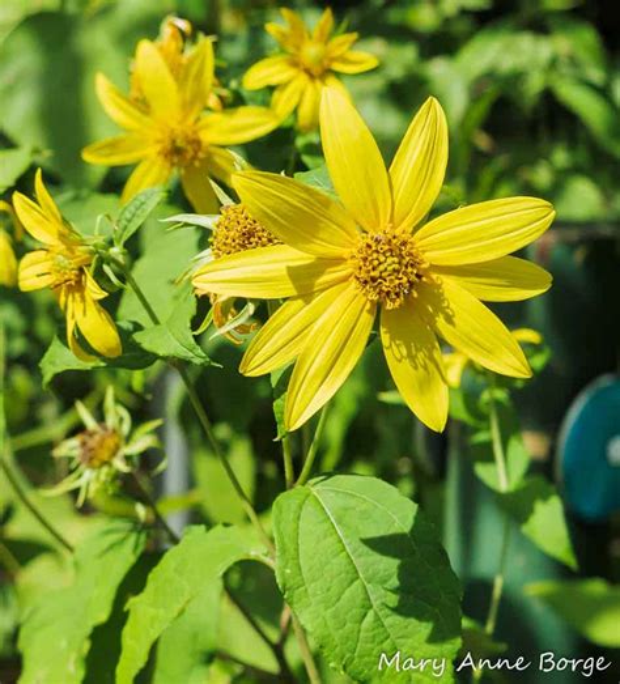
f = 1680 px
Operator: How far would I have to move to get from the spot at (230, 381) to the large green leaf at (365, 577) in a straight line? Reply in plain English.
Robot: Close to 158 millimeters.
Operator: I want to know how far the large green leaf at (365, 577) is from the camera. Reply in plain English.
Robot: Close to 332 millimeters.
Operator: If I'm looking through this camera, how far away is the spot at (230, 381)? Reply in plain English.
Robot: Roughly 483 millimeters from the viewpoint.
Operator: The spot at (557, 330) is how far from the camera? Reply in plain English.
Robot: 492 millimeters or so.
Operator: Estimate how far from the lens the spot at (279, 355) is. Reply in plain English.
Robot: The depth is 326 millimeters.
